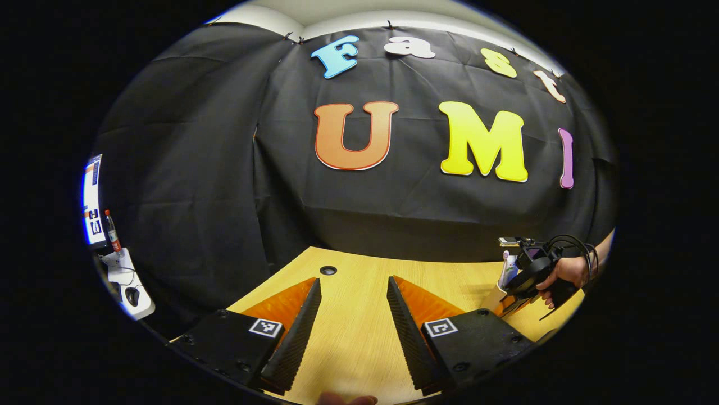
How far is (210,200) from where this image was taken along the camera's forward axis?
0.430 metres

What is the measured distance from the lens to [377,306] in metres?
0.330

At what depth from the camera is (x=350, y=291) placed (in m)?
0.385

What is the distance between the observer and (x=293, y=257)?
2.194 feet

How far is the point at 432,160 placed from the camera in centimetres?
52.1

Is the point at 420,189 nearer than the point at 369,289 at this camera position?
No

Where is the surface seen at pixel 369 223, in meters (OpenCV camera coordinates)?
(0.035, 0.072, 0.583)

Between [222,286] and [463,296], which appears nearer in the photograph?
[463,296]

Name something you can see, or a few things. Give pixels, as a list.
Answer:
- bottle [111, 232]
- cup [496, 297]
- mouse [133, 295]

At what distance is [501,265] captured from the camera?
480 millimetres

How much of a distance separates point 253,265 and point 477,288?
0.784 meters

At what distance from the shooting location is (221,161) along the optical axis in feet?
1.473

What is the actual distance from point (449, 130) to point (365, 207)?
408 millimetres

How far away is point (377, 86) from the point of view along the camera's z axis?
52.7cm

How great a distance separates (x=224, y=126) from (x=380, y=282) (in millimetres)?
753

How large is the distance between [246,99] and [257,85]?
10.2 cm

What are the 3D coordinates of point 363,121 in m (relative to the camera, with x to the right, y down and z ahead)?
(0.013, -0.320, 0.547)

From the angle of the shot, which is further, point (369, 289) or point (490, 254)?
point (490, 254)
